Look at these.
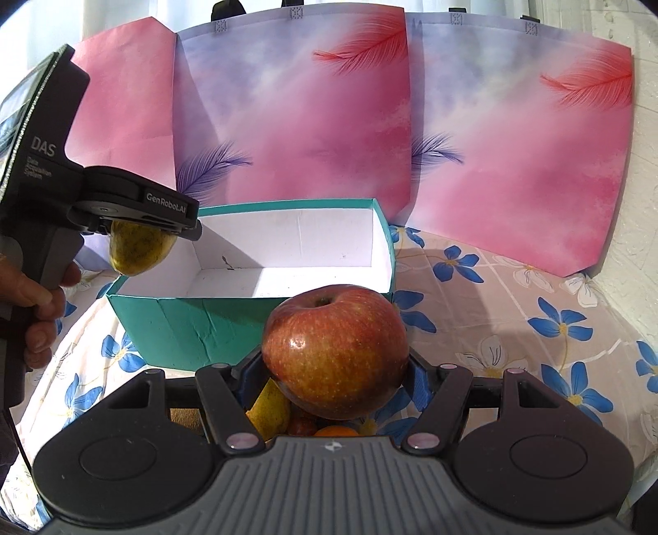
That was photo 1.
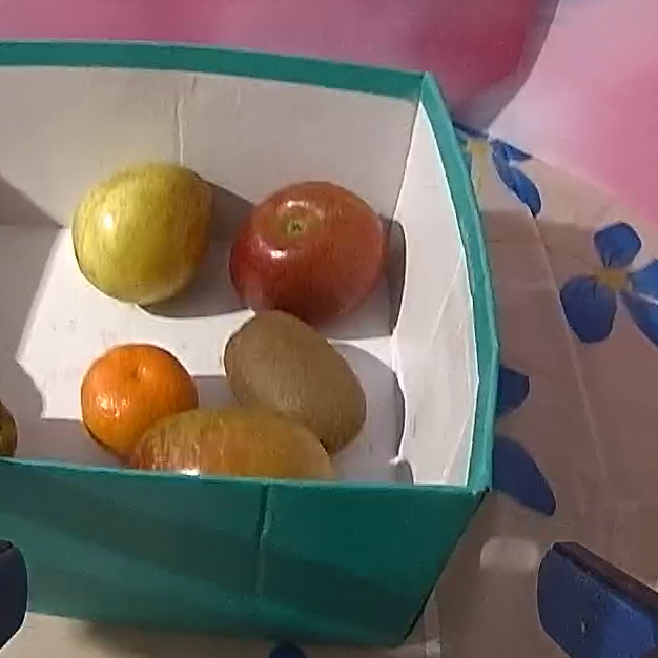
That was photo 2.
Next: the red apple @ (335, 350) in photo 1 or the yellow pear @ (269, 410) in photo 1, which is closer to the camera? red apple
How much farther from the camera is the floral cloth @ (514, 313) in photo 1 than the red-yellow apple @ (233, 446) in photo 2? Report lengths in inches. 4.5
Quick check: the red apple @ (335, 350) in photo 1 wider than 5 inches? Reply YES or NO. NO
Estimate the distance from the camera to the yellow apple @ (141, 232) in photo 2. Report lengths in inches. 12.7
